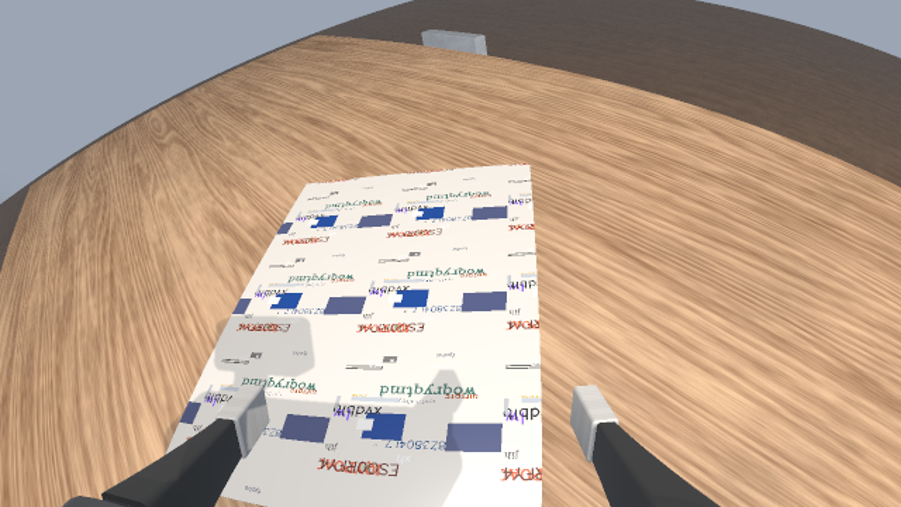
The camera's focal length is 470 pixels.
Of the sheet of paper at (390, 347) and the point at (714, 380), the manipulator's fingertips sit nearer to the sheet of paper.
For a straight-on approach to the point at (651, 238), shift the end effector 14.7 cm right and 2.4 cm up.
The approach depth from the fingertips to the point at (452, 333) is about 13.0 cm.
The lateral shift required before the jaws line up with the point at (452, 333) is 1.2 cm right.
